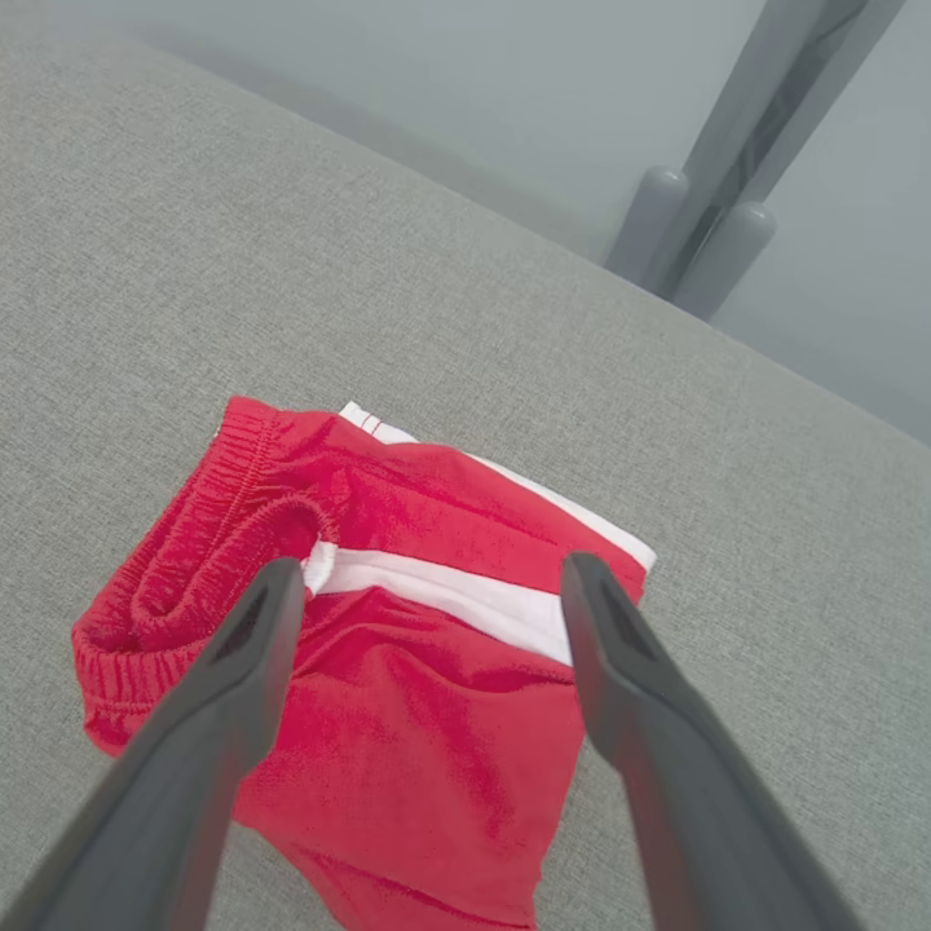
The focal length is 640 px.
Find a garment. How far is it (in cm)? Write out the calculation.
Position in the image: (402, 797)
Endpoints: (274, 844), (444, 448)
Apparent size = √((444 - 274)² + (844 - 448)²) = 431 px
Actual size ≈ 13.1 cm
Distance from the camera = focal length · actual size / apparent size = 640 · 13.1 / 431 = 19.5 cm
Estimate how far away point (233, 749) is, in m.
0.08
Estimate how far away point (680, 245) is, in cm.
54.3
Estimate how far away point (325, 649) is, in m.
0.20
